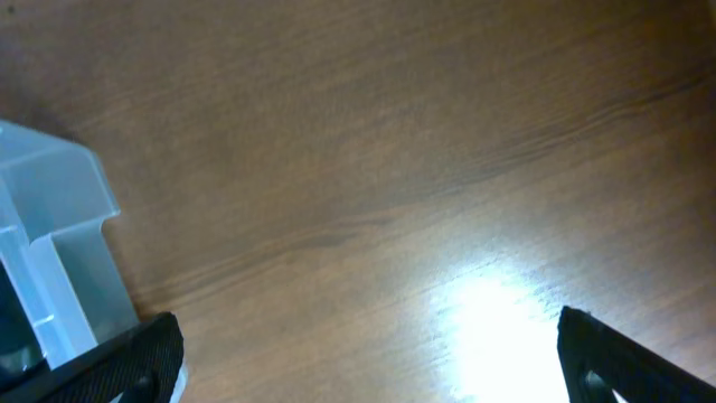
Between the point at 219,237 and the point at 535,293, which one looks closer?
the point at 219,237

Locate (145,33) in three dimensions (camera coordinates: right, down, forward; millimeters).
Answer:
(-180, -144, 309)

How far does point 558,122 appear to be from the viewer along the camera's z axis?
348 millimetres

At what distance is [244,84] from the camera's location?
319mm

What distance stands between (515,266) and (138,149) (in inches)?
14.27

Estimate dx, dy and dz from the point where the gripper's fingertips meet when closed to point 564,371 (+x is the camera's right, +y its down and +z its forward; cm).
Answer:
(5.0, 0.6, -1.0)

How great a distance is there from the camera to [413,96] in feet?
1.10

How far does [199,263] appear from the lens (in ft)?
1.06

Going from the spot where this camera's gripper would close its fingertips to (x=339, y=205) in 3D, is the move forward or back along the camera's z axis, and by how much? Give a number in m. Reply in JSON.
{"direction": "forward", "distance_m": 0.237}

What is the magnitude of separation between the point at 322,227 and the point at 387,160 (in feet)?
0.28

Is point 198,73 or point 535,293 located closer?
point 198,73

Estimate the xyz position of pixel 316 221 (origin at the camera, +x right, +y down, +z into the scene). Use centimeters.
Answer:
(-3.5, 1.9, 33.1)

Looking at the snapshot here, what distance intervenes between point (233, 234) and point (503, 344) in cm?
27.9

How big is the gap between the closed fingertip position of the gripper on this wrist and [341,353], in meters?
0.27

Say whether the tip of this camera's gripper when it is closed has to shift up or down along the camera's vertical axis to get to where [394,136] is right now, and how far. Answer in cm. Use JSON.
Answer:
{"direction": "up", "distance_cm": 9.4}

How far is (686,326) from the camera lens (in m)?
0.37

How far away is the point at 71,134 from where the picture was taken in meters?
0.31

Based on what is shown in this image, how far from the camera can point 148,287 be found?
1.048ft

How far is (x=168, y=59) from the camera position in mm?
312

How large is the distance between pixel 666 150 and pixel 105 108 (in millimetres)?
530

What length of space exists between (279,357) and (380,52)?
29.5 cm

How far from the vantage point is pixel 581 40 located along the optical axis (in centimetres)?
34.7

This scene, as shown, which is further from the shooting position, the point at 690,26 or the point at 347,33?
the point at 690,26

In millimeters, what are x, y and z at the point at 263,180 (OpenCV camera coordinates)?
(-82, -17, 325)

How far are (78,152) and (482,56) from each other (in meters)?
0.37
